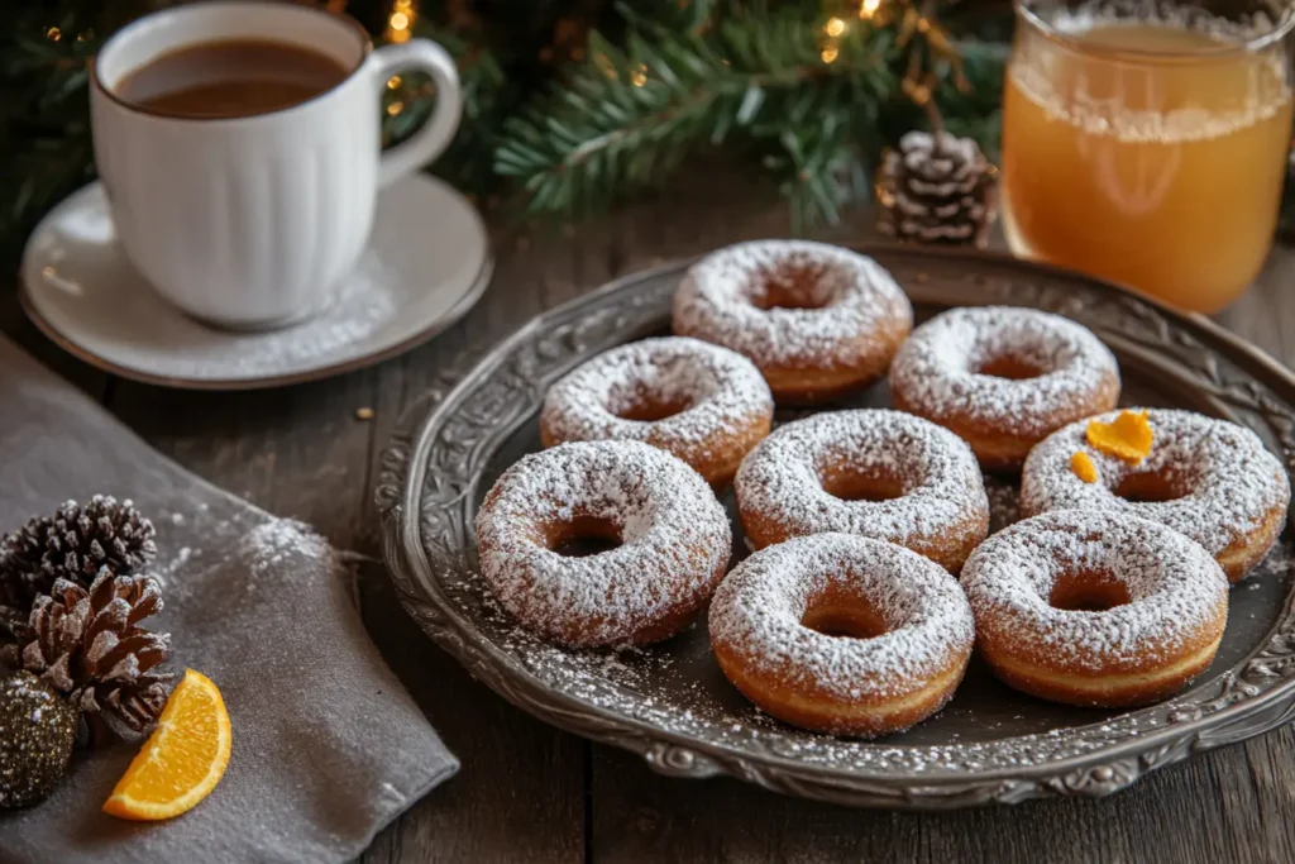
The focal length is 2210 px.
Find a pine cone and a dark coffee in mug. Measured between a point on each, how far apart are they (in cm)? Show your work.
Pine cone: pixel (936, 191), depth ≈ 77.7 cm
Dark coffee in mug: pixel (230, 77), depth ≈ 73.4 cm
Gap across the image ≈ 24.3 cm
Depth gap = 77.7 - 73.4 = 4.3 cm
Distance = √(gap across the image² + depth gap²) = √(24.3² + 4.3²) = 24.7 cm
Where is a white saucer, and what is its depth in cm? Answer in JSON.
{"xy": [196, 354], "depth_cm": 73.6}
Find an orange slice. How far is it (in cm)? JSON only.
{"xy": [177, 755], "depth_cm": 58.7}
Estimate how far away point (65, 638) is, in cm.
59.9
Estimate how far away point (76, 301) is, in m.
0.754
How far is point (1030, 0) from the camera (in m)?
0.758
